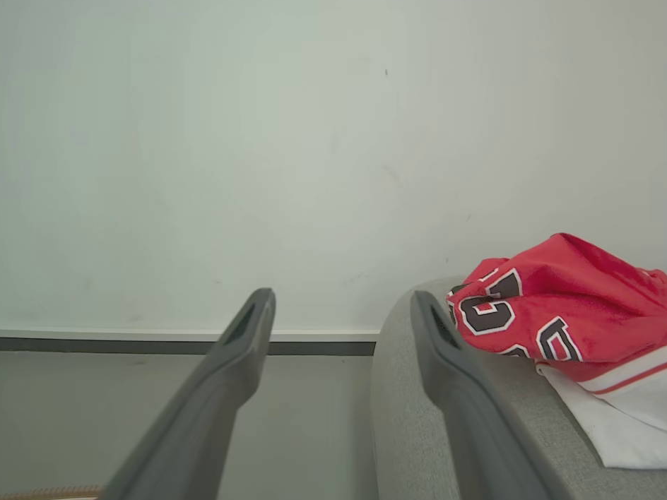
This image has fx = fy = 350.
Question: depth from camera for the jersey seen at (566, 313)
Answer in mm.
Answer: 246

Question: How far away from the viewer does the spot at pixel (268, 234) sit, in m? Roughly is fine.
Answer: 0.69

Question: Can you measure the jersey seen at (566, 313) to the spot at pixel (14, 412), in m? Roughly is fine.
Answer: 0.95

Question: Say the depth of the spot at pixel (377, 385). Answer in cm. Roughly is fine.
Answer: 46

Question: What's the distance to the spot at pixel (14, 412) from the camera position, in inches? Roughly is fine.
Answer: 26

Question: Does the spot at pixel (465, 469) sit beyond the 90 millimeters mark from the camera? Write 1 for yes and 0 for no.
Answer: 0

